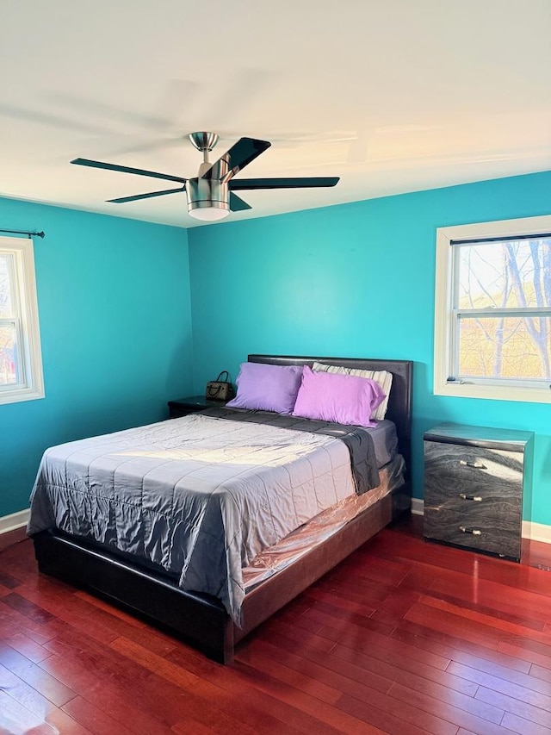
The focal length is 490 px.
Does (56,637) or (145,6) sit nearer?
(145,6)

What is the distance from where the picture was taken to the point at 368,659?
2.17 m

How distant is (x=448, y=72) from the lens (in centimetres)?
178

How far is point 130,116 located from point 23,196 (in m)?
1.80

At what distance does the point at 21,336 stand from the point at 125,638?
2.36 m

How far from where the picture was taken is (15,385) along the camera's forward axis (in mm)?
3691

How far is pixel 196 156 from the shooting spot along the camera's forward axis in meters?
2.68

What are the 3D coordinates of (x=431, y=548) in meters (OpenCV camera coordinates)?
(1.02, 1.17, 3.21)

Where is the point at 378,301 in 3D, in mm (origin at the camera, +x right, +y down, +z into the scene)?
(799, -515, 3834)

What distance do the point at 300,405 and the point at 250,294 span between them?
1375mm

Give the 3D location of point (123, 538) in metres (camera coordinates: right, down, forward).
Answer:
(-0.76, 0.86, 2.48)

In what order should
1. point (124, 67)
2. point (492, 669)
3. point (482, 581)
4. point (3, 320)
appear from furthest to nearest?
point (3, 320) → point (482, 581) → point (492, 669) → point (124, 67)

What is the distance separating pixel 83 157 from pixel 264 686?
8.96 feet

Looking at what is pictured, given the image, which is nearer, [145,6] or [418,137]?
[145,6]

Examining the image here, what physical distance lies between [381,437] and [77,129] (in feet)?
8.32

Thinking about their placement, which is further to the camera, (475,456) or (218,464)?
(475,456)

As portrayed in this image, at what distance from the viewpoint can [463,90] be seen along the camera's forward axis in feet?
6.30

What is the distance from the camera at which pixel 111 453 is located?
9.07ft

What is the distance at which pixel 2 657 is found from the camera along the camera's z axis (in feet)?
7.36

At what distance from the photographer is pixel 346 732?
179 cm

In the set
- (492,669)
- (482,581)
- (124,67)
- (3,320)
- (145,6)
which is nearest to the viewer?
(145,6)

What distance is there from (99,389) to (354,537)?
2.44m

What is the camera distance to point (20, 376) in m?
3.72
